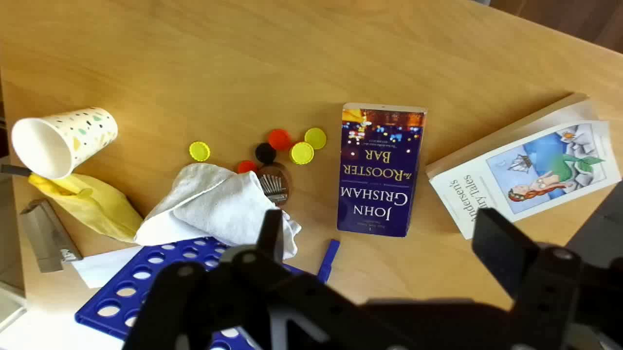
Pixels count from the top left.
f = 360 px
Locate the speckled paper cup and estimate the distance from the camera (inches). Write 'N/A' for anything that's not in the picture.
(93, 129), 20.6 inches
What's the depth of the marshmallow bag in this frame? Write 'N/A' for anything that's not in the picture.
N/A
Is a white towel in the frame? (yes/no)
Yes.
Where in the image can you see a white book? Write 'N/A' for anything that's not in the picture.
(528, 175)
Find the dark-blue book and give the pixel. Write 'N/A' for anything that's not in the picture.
(382, 170)
